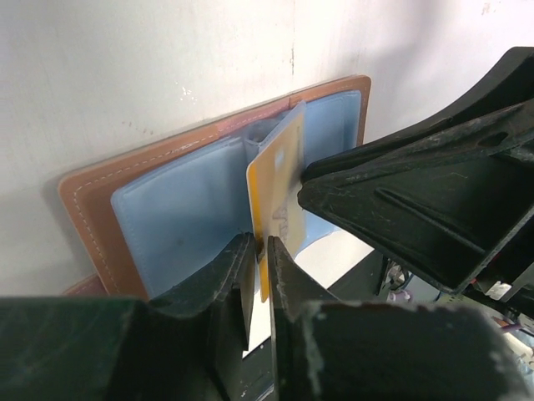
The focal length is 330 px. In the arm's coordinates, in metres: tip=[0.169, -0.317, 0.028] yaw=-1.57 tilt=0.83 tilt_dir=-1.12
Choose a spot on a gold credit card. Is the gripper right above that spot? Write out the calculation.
Gold credit card: pixel (279, 175)
Going straight down, the gripper lands at: (241, 226)
Gap right in the image ≈ 0.016 m
Gap up in the image ≈ 0.025 m
Image right, in the arm's axes = (cos(yaw), sin(yaw)) = (cos(-1.57), sin(-1.57)) = (0.001, -1.000)
Image up, in the arm's axes = (-sin(yaw), cos(yaw)) = (1.000, 0.001)
Move = gap right × image right + gap up × image up = 0.016 × (0.001, -1.000) + 0.025 × (1.000, 0.001) = (0.025, -0.016) m
New position = tip + move = (0.169, -0.317) + (0.025, -0.016) = (0.194, -0.333) m
Distance to move = √(0.025² + (-0.016)²) = 0.030 m
Lined up (within 0.02 m)? 0.030 ≥ 0.02, so no
